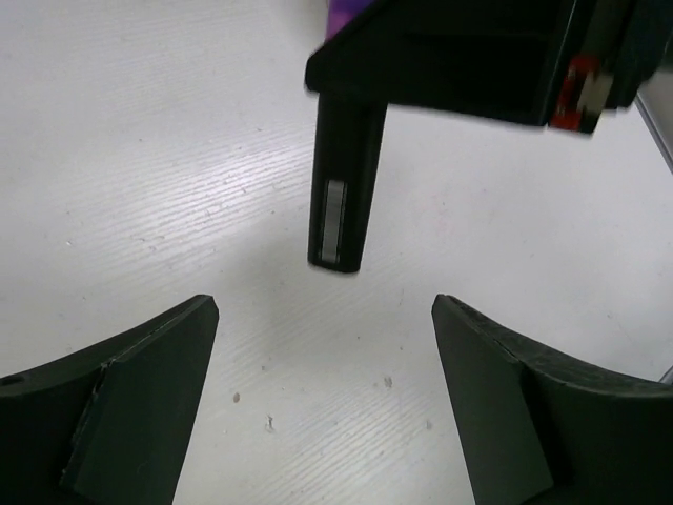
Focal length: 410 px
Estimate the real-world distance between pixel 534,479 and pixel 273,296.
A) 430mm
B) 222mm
B) 222mm
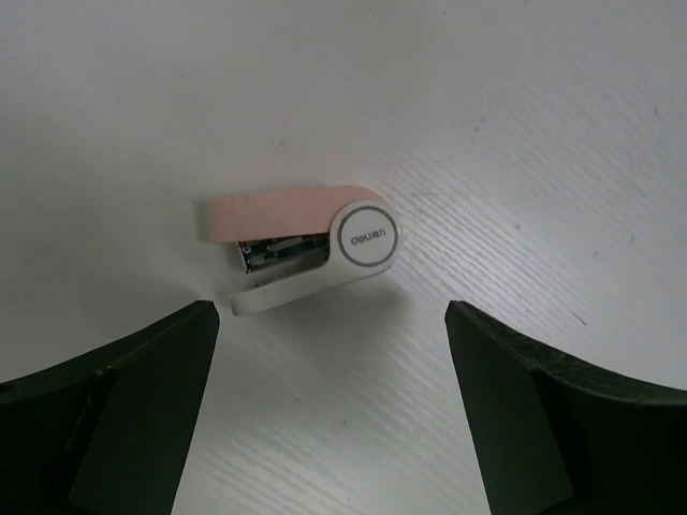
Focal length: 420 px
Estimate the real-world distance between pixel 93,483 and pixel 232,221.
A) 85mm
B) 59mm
A) 85mm
